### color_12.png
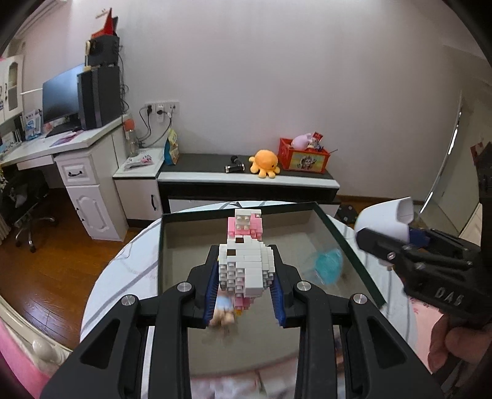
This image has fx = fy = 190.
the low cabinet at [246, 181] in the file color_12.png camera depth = 107.8 centimetres.
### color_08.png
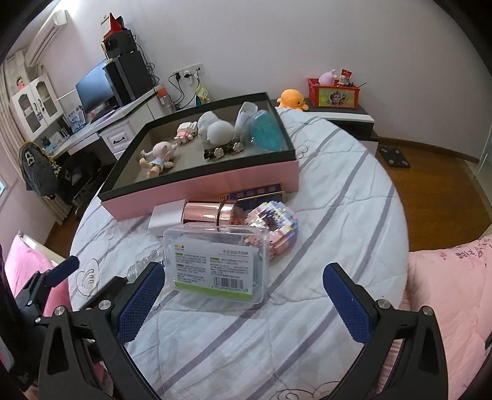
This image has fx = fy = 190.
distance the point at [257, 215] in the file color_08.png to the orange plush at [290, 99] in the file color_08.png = 105.6 centimetres.
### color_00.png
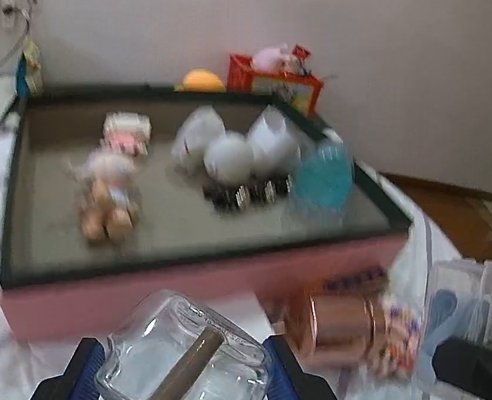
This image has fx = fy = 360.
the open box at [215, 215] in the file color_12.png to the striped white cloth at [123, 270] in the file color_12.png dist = 18.0 centimetres.
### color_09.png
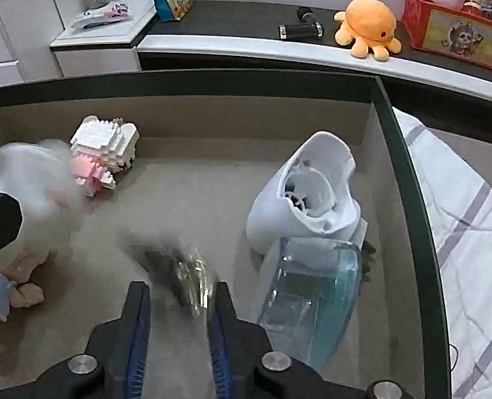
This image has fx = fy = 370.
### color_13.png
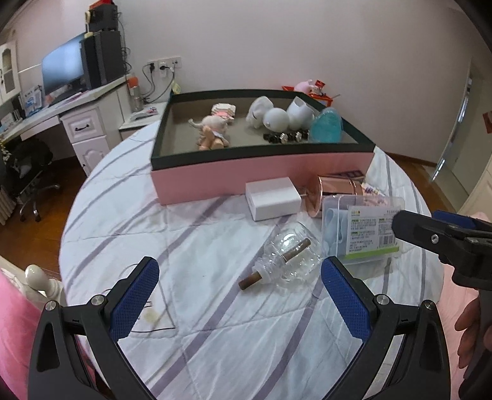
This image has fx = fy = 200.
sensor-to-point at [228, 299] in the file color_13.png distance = 13.4 centimetres.
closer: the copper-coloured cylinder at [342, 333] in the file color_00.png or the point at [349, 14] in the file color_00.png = The copper-coloured cylinder at [342, 333] in the file color_00.png.
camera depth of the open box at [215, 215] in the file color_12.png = 30.6 centimetres.
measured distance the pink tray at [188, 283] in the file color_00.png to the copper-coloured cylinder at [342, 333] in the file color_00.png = 9.1 centimetres.
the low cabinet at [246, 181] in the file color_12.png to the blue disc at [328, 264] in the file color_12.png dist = 85.8 centimetres.
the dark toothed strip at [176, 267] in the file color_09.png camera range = 17.3 centimetres.
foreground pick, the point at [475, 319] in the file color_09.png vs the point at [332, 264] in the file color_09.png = The point at [332, 264] in the file color_09.png.
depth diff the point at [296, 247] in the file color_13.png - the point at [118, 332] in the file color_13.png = 10.8 centimetres.
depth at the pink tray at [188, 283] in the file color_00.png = 19.0 centimetres.
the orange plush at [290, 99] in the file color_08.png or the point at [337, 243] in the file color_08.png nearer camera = The point at [337, 243] in the file color_08.png.
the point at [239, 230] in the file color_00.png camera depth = 28.6 centimetres.
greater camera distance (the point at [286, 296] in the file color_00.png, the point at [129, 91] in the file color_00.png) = The point at [129, 91] in the file color_00.png.
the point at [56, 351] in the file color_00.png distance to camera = 16.8 centimetres.
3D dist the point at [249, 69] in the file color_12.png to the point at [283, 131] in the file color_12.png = 52.0 centimetres.
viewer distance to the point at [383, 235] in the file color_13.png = 14.4 centimetres.
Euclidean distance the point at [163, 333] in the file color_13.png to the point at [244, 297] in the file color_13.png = 6.9 centimetres.
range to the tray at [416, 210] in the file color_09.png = 15.4 centimetres.
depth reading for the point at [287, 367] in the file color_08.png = 10.9 centimetres.
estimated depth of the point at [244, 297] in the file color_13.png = 13.6 centimetres.
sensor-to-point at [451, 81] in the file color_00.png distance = 177.1 centimetres.
